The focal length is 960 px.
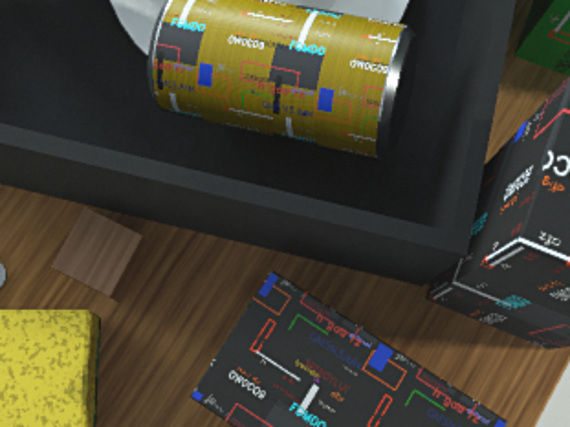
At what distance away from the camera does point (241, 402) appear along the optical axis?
0.441 m

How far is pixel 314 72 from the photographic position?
440mm

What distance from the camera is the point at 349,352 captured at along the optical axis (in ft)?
1.461

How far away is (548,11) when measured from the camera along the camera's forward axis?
0.483 metres

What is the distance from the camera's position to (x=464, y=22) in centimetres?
53.5

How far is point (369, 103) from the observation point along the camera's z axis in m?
0.436

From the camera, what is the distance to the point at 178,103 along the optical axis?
0.472 metres

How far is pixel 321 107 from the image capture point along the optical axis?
0.444 meters
